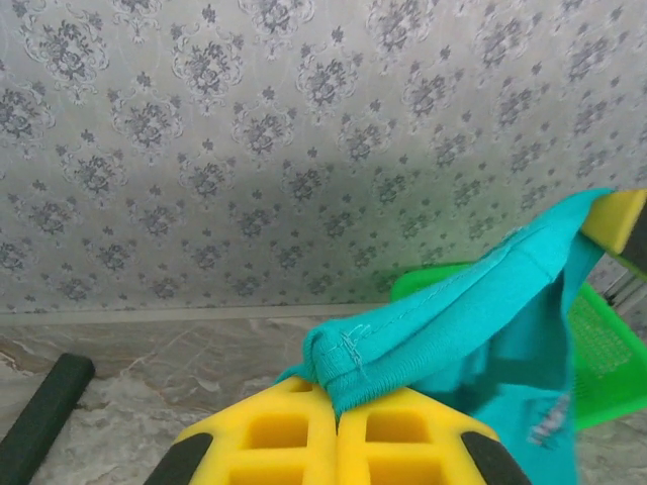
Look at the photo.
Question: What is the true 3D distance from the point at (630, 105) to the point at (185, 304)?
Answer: 66.6cm.

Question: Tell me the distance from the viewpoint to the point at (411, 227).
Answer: 58.5cm.

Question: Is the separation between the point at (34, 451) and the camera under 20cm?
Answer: No.

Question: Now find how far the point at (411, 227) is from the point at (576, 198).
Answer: 37.0cm.

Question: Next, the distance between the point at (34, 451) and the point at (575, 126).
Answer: 72.6cm.

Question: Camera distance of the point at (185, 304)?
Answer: 60.0cm.

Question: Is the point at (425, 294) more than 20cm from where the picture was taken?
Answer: No.

